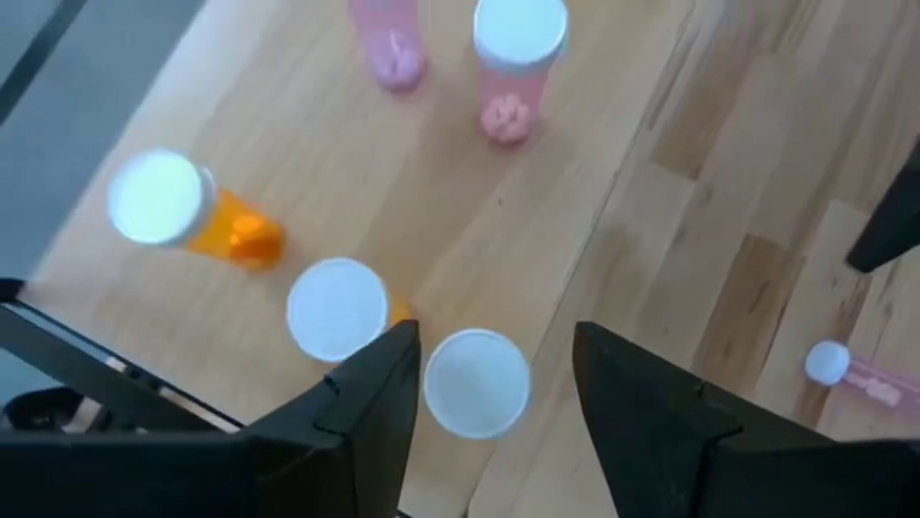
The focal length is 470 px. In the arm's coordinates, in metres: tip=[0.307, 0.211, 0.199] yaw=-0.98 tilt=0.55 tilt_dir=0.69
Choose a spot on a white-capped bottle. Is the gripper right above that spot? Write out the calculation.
White-capped bottle: at (475, 382)
Where the gripper would land: (505, 344)
Gap right in the image ≈ -0.007 m
Gap up in the image ≈ -0.009 m
Image right, in the arm's axes = (cos(yaw), sin(yaw)) = (cos(-0.98), sin(-0.98)) = (0.557, -0.830)
Image up, in the arm's axes = (-sin(yaw), cos(yaw)) = (0.830, 0.557)
Move = gap right · image right + gap up · image up = -0.007 · (0.557, -0.830) + (-0.009) · (0.830, 0.557) = (-0.011, 0.001) m
Goal = tip + move = (0.307, 0.211) + (-0.011, 0.001) = (0.296, 0.212) m
Distance to move = √((-0.011)² + 0.001²) = 0.011 m
Lined up (within 0.02 m)? 0.011 < 0.02, so yes
